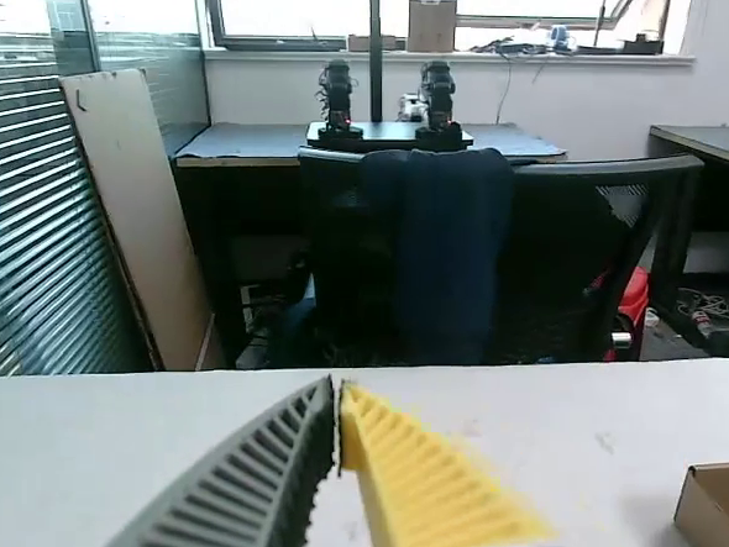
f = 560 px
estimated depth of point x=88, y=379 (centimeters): 55
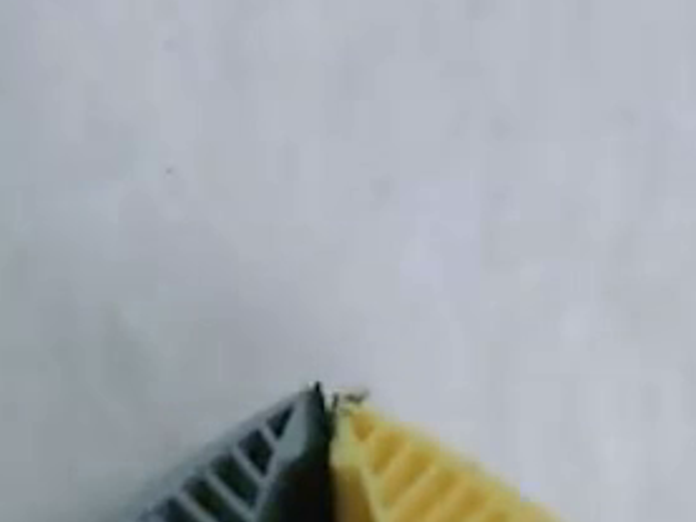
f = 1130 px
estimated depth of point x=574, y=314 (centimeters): 14
